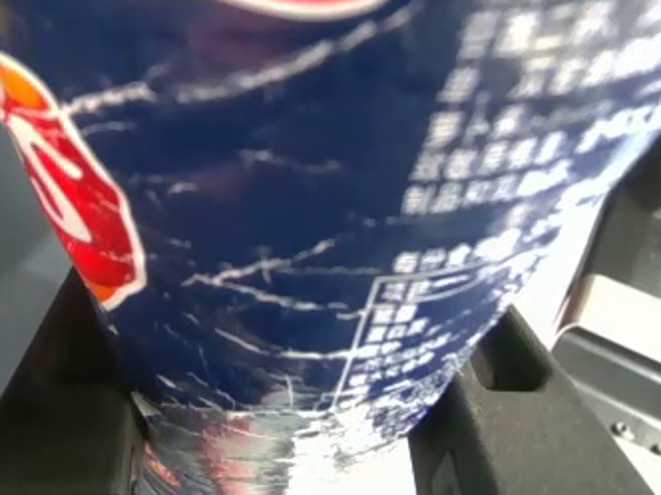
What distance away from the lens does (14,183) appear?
0.28 metres

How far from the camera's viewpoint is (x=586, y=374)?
0.48 meters

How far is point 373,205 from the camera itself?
0.163 ft

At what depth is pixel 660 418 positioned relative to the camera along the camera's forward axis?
471 millimetres
